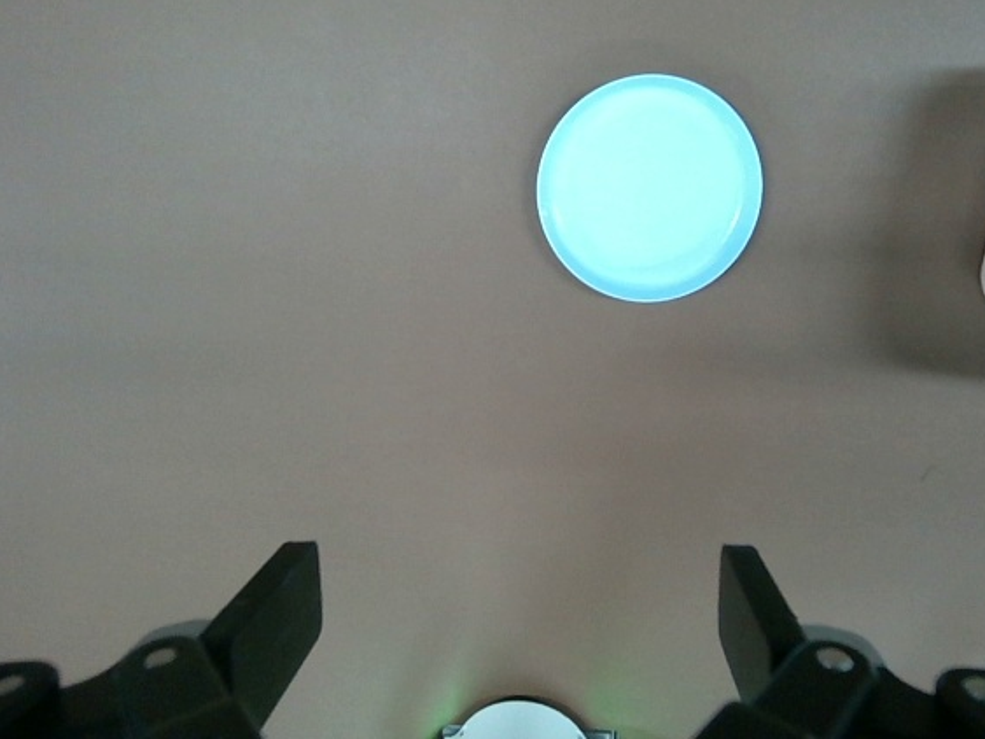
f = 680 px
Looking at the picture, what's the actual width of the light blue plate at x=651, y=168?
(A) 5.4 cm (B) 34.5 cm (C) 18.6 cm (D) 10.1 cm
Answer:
(C)
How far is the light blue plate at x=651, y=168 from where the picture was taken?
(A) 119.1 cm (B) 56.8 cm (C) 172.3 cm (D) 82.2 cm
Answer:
(B)
